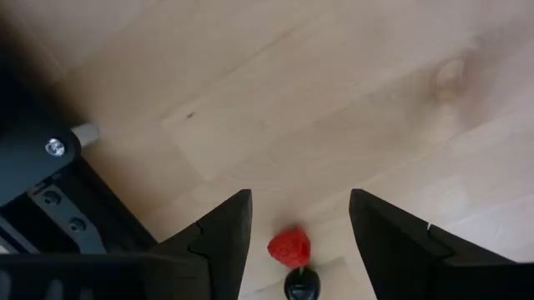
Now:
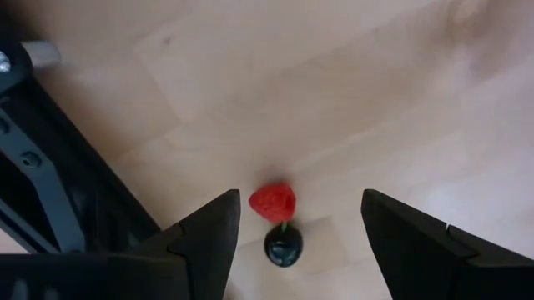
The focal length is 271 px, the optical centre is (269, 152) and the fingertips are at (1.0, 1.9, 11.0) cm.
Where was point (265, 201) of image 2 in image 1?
[283, 248]
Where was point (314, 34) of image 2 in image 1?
[317, 101]
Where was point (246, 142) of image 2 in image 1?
[262, 195]
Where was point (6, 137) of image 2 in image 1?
[57, 207]
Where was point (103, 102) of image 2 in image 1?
[136, 169]
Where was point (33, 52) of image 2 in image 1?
[80, 134]
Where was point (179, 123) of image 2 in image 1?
[202, 181]
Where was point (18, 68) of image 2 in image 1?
[70, 151]
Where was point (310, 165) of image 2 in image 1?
[321, 212]
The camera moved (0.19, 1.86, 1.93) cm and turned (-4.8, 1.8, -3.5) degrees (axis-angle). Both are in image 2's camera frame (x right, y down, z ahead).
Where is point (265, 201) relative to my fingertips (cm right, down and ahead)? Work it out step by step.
Same point in image 1: (283, 248)
Lens distortion: small
With the camera's turn undone = (283, 248) rotated by (4.8, -1.8, 3.5) degrees = (269, 223)
Parallax in y = 223 − 201 = 22 px
Pixels from centre = 223 − 152 = 71 px
Depth = (focal length × move down − pixels from centre × move ahead) / parallax = (271 × 1.86 − 71 × 1.93) / 22 = (504.06 − 137.03) / 22 = 367.03 / 22 = 16.7 cm
Right of the camera = (x − centre x) × depth / focal length = (265 − 269) × 16.7 / 271 = -0.2 cm
Down from the camera = (y − centre y) × depth / focal length = (201 − 152) × 16.7 / 271 = 3.0 cm
From the fingertips = (right, down, depth) − fingertips = (-0.2, 3.0, 16.7) − (1.0, 1.9, 11.0) = (-1.2, 1.1, 5.7) cm
Is that point where the fingertips would close? no
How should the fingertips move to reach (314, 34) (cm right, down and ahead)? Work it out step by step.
Same point in image 1: (317, 101)
Lens distortion: small
With the camera's turn undone = (317, 101) rotated by (4.8, -1.8, 3.5) degrees = (313, 80)
Parallax in y = 80 − 34 = 46 px
Pixels from centre = 80 − 152 = -72 px
Depth = (focal length × move down − pixels from centre × move ahead) / parallax = (271 × 1.86 − (-72) × 1.93) / 46 = (504.06 − (-138.96)) / 46 = 643.02 / 46 = 14.0 cm
Right of the camera = (x − centre x) × depth / focal length = (314 − 269) × 14.0 / 271 = 2.3 cm
Down from the camera = (y − centre y) × depth / focal length = (34 − 152) × 14.0 / 271 = -6.1 cm
From the fingertips = (right, down, depth) − fingertips = (2.3, -6.1, 14.0) − (1.0, 1.9, 11.0) = (1.3, -8.0, 3.0) cm
Is that point where the fingertips would close? no
